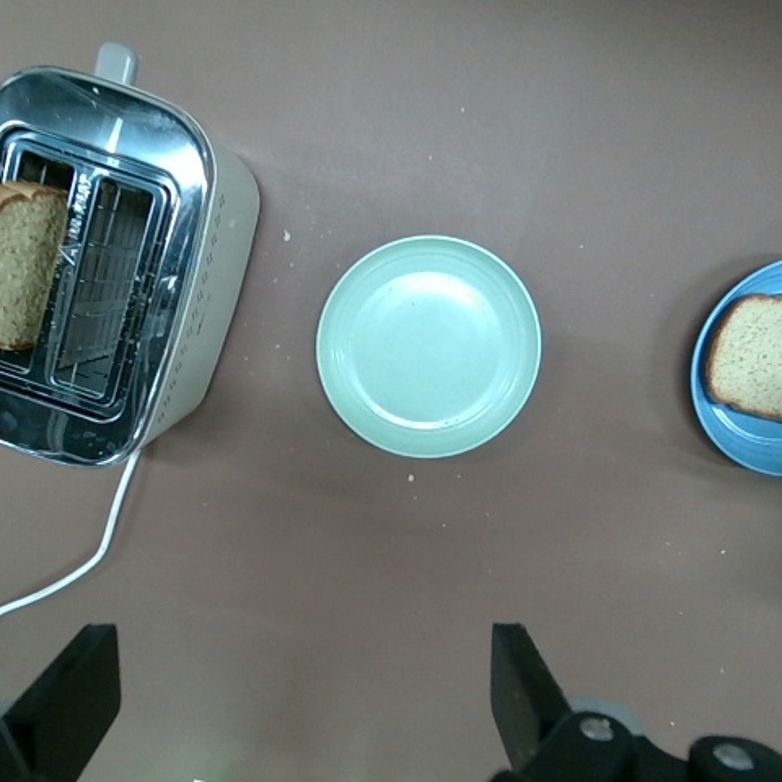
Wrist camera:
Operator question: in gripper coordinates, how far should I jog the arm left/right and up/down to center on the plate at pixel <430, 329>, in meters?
right 0.085 and up 0.087
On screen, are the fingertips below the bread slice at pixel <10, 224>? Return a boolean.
True
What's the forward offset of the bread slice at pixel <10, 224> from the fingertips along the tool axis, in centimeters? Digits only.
22.2
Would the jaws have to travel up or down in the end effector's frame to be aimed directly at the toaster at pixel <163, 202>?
up
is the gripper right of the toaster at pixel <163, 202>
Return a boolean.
True
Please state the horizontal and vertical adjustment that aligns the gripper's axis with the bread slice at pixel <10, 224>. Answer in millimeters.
left 190 and up 147
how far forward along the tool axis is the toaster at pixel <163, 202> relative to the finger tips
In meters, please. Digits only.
0.243
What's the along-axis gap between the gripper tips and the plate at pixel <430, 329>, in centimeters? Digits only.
42.1
